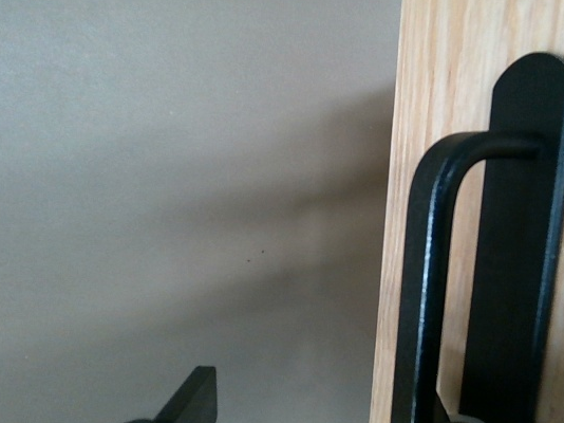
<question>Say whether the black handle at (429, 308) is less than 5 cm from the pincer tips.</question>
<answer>no</answer>
